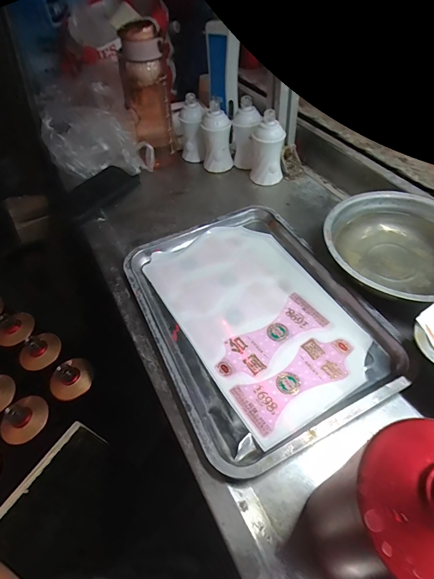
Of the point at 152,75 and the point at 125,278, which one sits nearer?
the point at 125,278

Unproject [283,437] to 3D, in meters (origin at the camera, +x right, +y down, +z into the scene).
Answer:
(0.066, 0.148, 0.330)

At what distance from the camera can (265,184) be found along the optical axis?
2.020 ft

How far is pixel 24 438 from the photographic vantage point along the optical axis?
1.811ft

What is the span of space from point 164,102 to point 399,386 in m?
0.571

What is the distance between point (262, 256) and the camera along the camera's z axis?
49.3 cm

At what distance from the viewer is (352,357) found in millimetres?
386

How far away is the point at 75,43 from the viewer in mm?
726

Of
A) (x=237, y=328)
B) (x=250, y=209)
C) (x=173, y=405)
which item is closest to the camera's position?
(x=173, y=405)

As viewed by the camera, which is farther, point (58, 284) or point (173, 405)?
point (58, 284)

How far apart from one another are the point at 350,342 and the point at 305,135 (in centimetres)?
46.7

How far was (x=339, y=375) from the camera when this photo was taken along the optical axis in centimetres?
37.4

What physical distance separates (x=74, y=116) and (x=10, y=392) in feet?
1.693

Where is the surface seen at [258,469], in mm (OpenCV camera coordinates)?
(39, 167, 308)

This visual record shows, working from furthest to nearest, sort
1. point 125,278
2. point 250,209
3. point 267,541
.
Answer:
point 250,209, point 125,278, point 267,541

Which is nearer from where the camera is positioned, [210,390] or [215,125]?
[210,390]

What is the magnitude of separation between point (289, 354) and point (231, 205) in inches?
12.53

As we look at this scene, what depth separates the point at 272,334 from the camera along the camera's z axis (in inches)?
16.32

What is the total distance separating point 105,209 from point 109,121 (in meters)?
0.157

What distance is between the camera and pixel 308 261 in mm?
477

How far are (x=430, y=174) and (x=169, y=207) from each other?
443 millimetres

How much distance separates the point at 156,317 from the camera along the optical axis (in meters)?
0.426

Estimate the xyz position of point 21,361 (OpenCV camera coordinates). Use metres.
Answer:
(-0.371, 0.136, 0.629)
